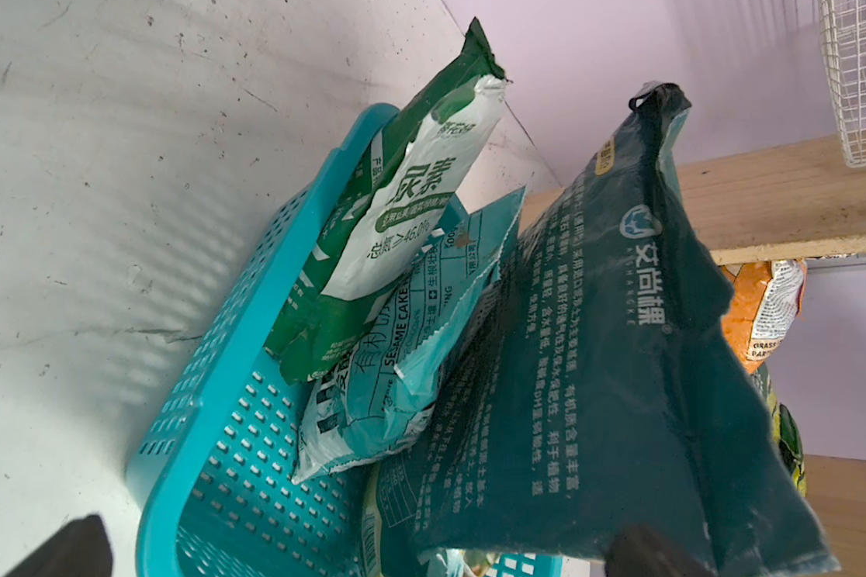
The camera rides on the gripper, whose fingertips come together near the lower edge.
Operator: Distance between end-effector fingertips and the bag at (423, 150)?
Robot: About 0.158 m straight-line.
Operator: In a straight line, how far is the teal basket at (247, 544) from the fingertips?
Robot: The gap is 0.259 m.
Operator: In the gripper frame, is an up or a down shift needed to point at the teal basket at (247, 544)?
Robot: The gripper should go down.
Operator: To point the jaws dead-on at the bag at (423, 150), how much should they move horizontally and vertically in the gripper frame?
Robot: Move the gripper 0.024 m right and 0.025 m up.
